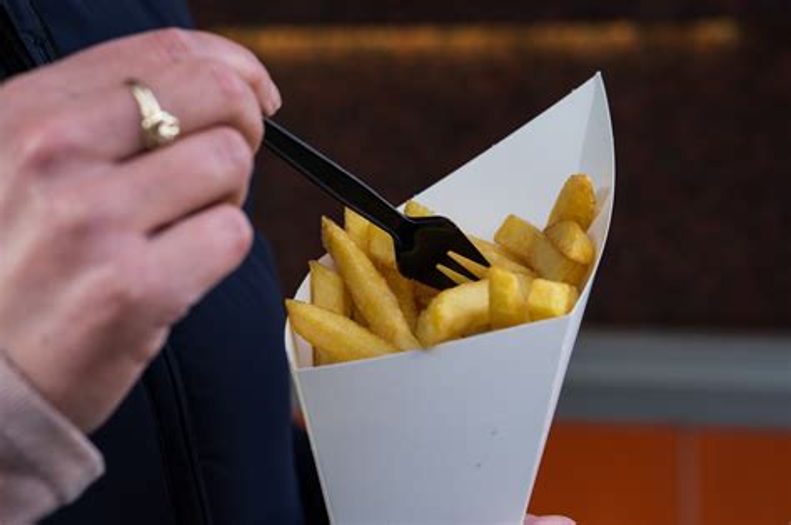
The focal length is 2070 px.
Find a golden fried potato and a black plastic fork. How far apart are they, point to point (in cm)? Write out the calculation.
Golden fried potato: pixel (367, 289), depth: about 66.7 cm
Black plastic fork: pixel (371, 205), depth: about 65.6 cm
Gap in the image plane: about 2.7 cm
Depth gap = 66.7 - 65.6 = 1.1 cm
Total distance = sqrt(gap in the image plane^2 + depth gap^2) = sqrt(2.7^2 + 1.1^2) = 2.9 cm
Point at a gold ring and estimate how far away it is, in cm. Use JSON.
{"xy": [154, 117], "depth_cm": 50.0}
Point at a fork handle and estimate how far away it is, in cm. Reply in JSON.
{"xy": [332, 177], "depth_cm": 63.7}
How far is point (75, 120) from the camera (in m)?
0.492
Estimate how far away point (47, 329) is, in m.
0.495
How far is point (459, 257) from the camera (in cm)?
67.9
